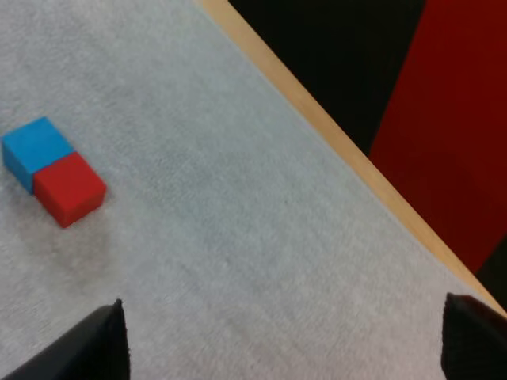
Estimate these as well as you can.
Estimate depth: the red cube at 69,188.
37.2 centimeters

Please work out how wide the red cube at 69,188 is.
5.0 centimeters

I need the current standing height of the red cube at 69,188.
4.0 centimeters

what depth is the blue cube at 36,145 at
37.7 centimeters

